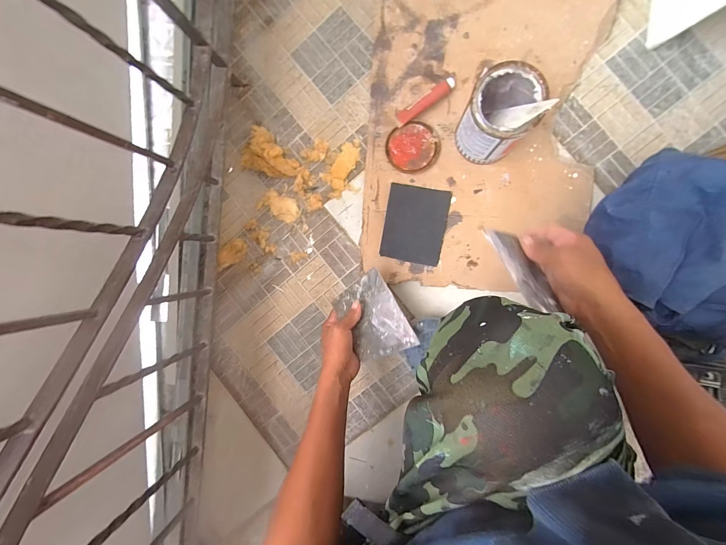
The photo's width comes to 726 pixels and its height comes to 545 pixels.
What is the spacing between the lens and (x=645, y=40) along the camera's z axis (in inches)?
20.96

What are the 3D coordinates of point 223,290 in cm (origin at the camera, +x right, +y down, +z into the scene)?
(-29.0, 3.7, 64.8)

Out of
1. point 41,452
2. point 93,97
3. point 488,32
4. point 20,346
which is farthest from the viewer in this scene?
point 488,32

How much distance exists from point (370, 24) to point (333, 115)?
181 millimetres

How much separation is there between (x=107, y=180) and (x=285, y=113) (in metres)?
0.335

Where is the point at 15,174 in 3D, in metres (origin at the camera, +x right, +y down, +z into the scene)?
(-0.427, -0.121, 0.382)

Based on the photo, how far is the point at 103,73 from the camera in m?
0.492

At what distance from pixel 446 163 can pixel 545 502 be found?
20.70 inches

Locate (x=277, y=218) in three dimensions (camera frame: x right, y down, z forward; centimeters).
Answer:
(-17.1, -10.7, 62.1)

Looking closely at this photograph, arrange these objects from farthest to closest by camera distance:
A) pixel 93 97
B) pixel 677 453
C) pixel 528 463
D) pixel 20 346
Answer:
pixel 93 97 > pixel 20 346 > pixel 677 453 > pixel 528 463

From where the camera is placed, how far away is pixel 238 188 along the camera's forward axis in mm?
637

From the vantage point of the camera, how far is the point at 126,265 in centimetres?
40.1

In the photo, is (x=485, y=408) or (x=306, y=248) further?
(x=306, y=248)

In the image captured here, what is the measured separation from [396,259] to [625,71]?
0.509m

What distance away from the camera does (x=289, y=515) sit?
0.355 m

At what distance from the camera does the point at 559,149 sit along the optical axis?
1.796ft

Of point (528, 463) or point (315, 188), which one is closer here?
point (528, 463)

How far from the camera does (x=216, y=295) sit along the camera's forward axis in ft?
2.135

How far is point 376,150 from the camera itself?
58.9cm

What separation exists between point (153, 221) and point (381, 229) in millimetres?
359

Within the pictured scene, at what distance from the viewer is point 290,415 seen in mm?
641

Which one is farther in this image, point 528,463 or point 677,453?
point 677,453

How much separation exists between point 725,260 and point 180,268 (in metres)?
0.878
